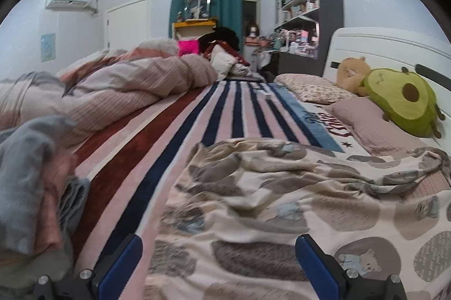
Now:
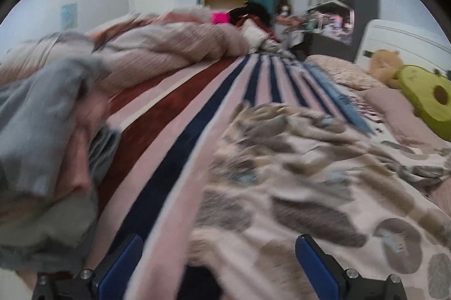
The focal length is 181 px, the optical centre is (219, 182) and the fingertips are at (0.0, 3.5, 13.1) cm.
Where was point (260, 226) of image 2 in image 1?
[203, 271]
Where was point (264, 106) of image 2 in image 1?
[221, 143]
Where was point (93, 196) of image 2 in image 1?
[67, 248]
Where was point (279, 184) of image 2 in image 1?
[225, 228]
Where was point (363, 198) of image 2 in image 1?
[319, 225]
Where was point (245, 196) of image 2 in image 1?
[190, 245]
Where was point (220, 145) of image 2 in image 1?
[172, 194]
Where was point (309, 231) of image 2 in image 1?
[255, 272]
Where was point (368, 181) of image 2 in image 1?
[325, 205]
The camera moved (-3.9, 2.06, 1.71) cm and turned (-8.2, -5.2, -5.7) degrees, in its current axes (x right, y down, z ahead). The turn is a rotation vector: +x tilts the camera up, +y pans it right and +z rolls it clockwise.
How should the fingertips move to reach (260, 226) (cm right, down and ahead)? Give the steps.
Match in image 1: (203, 271)
Lens distortion: too large to triangulate
Estimated depth ≈ 13.6 cm
Right of the camera ≈ 3.2 cm
Down from the camera ≈ 3.4 cm
Offset = (right, down, depth) - fingertips = (3.2, 3.4, 13.6) - (0.0, 3.5, 13.1) = (3.2, -0.1, 0.5) cm
Between the fingers? maybe
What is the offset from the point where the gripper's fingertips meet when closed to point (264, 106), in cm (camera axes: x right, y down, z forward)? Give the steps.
Match in image 1: (221, 143)
Lens distortion: too large to triangulate
Estimated depth ≈ 28.6 cm
Right of the camera ≈ 7.9 cm
Down from the camera ≈ -13.2 cm
Offset = (right, down, depth) - fingertips = (7.9, -13.2, 28.6) - (0.0, 3.5, 13.1) = (7.9, -16.7, 15.5) cm
Between the fingers? no
